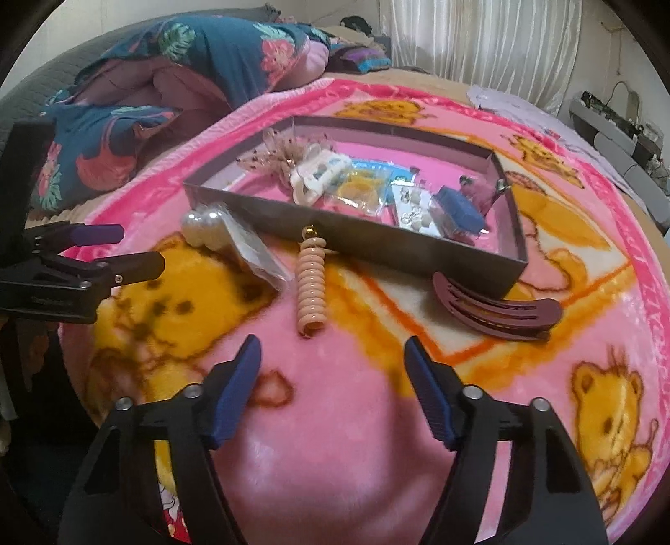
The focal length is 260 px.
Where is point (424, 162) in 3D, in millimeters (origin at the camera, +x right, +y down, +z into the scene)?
(119, -145, 294)

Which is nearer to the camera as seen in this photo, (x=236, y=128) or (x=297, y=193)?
(x=297, y=193)

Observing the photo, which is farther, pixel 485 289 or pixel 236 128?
pixel 236 128

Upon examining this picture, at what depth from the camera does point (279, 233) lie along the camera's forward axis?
20.2 centimetres

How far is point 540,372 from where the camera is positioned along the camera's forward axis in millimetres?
121

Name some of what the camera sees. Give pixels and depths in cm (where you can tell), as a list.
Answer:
- clear packet [256, 256]
- shallow grey box [377, 239]: 16.6 cm
- peach spiral tie [312, 289]
- blue floral duvet [168, 84]: 38.8 cm
- pearl hair tie [205, 231]

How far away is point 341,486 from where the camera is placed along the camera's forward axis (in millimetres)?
95

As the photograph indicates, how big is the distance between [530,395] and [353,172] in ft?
0.792

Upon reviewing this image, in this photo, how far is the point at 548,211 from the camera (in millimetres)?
242

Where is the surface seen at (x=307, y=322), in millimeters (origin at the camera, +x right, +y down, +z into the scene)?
(-14, 26, 142)

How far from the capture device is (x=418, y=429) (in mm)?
110

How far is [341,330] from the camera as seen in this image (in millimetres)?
149

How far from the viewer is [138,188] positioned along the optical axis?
0.965ft

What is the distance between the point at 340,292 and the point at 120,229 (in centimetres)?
21.7

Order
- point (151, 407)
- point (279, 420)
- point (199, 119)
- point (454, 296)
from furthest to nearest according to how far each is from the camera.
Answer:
point (199, 119) → point (454, 296) → point (279, 420) → point (151, 407)

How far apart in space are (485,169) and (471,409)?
1.077 feet

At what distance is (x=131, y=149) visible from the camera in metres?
0.336

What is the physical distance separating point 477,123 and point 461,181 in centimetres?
42.6
